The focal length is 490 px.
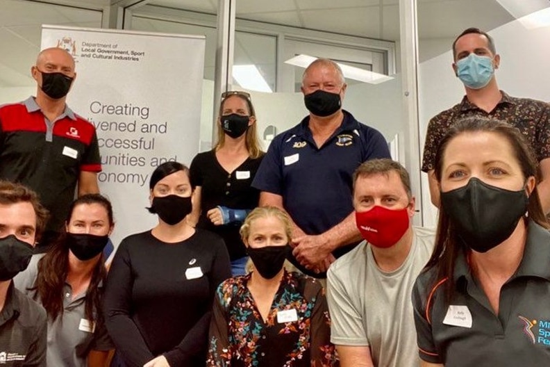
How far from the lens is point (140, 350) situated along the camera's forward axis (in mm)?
2039

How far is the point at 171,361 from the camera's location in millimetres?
2012

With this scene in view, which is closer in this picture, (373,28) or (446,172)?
(446,172)

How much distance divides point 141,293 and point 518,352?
155 centimetres

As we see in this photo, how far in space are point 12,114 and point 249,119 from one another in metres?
1.31

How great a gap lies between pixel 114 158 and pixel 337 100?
1653 millimetres

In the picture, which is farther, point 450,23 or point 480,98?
point 450,23

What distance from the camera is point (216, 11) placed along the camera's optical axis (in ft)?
13.7

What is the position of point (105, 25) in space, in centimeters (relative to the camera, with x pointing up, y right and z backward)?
(136, -145, -419)

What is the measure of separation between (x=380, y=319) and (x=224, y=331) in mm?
647

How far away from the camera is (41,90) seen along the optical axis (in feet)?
9.01

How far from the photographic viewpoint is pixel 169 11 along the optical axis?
4250mm

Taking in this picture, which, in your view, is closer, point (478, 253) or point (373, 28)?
point (478, 253)

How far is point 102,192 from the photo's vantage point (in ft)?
10.6

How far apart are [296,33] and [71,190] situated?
7.72ft

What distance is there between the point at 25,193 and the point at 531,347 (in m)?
1.66

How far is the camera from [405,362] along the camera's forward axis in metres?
1.72

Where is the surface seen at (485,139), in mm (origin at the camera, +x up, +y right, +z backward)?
(106, 508, -1172)

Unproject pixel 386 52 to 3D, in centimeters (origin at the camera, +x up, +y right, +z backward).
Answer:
(93, 79, -345)

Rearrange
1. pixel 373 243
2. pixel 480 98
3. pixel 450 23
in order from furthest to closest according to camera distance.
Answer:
pixel 450 23
pixel 480 98
pixel 373 243

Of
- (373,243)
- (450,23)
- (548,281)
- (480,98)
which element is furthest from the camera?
(450,23)

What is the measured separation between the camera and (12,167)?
262cm

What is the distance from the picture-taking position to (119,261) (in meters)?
2.21
